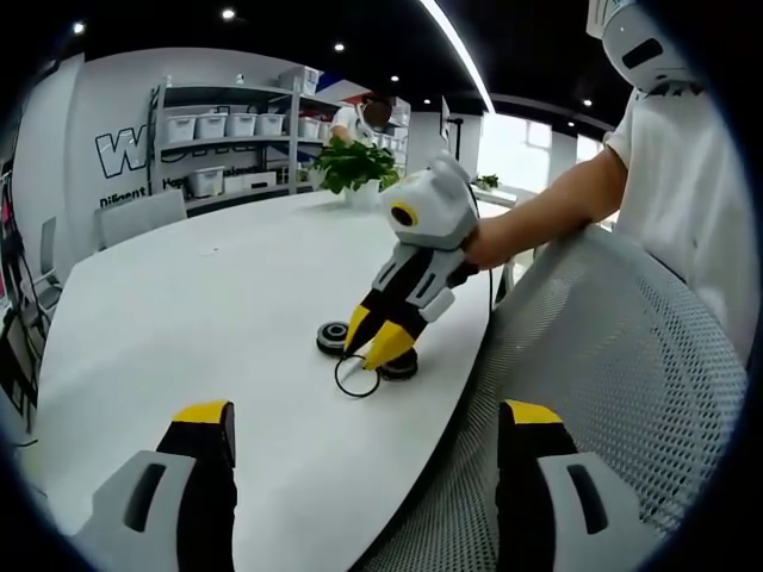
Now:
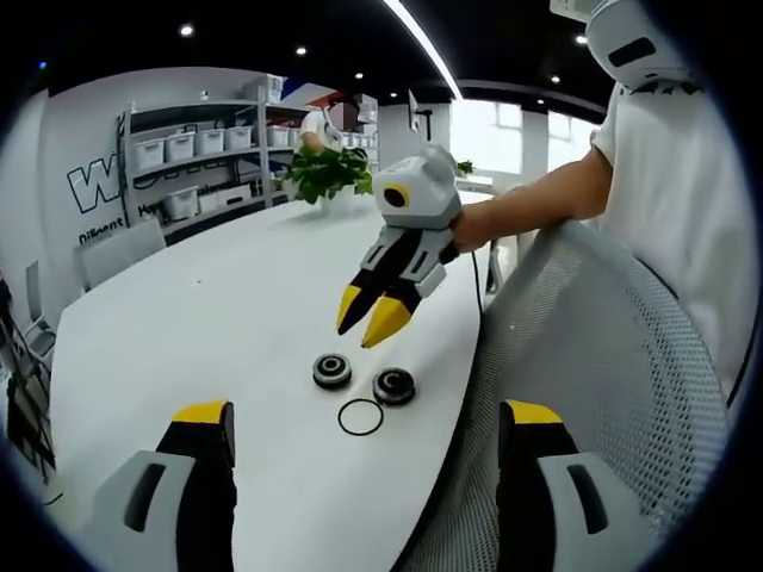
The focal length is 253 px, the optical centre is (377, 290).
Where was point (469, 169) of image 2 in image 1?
[494, 184]
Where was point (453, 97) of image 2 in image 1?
[486, 109]
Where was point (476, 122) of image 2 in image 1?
[506, 137]
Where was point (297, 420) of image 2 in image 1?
[293, 384]
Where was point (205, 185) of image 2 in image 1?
[232, 167]
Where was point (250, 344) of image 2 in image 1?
[258, 310]
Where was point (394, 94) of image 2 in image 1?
[427, 101]
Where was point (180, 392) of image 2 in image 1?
[179, 346]
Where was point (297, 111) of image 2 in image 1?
[330, 105]
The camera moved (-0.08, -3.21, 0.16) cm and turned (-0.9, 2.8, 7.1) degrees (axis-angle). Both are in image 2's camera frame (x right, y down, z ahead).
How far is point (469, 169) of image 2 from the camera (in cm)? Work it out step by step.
Match in image 1: (494, 184)
Lens distortion: too large to triangulate
Depth by eye: about 372.4 cm
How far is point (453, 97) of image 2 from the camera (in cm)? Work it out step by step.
Match in image 1: (486, 109)
Lens distortion: too large to triangulate
Depth by eye: about 415.0 cm
